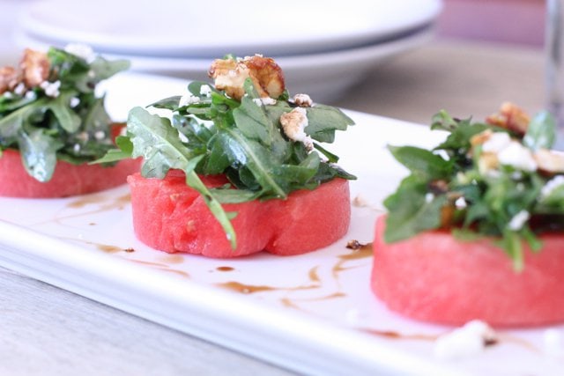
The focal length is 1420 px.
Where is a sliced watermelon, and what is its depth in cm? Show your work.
Location: (251, 224)
Edge pixels: (133, 216), (348, 223)
Span in the image = sqrt((348 - 133)**2 + (223 - 216)**2) = 215 px
Physical span ~ 7.3 cm
Depth = focal length * physical span / span in the image = 1420 * 7.3 / 215 = 48.2 cm
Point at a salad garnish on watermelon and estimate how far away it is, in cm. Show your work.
Location: (237, 137)
Edge pixels: (119, 137), (352, 123)
Span in the image = sqrt((352 - 119)**2 + (137 - 123)**2) = 233 px
Physical span ~ 8.0 cm
Depth = focal length * physical span / span in the image = 1420 * 8.0 / 233 = 48.8 cm
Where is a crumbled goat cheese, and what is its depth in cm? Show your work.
Location: (464, 341)
Edge pixels: (434, 351), (493, 330)
Span in the image = sqrt((493 - 434)**2 + (351 - 330)**2) = 63 px
Physical span ~ 1.7 cm
Depth = focal length * physical span / span in the image = 1420 * 1.7 / 63 = 38.3 cm
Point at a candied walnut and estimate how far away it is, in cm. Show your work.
Location: (244, 70)
Edge pixels: (208, 72), (283, 79)
Span in the image = sqrt((283 - 208)**2 + (79 - 72)**2) = 75 px
Physical span ~ 2.6 cm
Depth = focal length * physical span / span in the image = 1420 * 2.6 / 75 = 49.2 cm
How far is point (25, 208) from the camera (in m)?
0.533
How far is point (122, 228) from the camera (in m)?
0.505
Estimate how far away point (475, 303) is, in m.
0.412
